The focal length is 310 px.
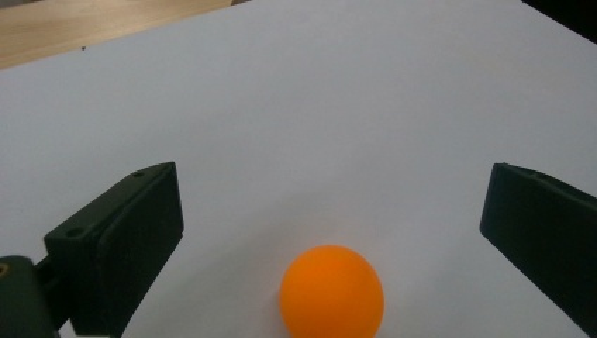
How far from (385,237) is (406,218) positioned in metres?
0.017

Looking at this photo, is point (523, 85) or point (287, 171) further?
point (523, 85)

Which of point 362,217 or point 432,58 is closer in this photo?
point 362,217

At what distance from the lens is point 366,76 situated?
22.3 cm

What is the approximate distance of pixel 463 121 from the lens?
8.31 inches

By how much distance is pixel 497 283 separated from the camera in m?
0.151

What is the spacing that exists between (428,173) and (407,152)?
18 millimetres

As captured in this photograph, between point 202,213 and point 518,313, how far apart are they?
16.0cm

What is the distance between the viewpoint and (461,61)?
250mm

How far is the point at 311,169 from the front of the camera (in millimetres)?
172

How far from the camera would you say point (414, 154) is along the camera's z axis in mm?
189

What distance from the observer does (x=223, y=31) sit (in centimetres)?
22.9

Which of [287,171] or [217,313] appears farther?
[287,171]

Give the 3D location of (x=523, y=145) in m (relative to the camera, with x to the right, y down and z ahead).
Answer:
(0.155, -0.015, 0.207)

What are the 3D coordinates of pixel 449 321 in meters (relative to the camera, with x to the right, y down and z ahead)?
(0.070, 0.070, 0.138)

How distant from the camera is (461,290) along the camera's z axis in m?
0.147

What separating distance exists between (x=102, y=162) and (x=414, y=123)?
7.40 inches

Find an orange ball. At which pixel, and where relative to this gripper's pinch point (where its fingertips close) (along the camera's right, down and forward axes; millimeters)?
(331, 292), offset (1, 36, -8)
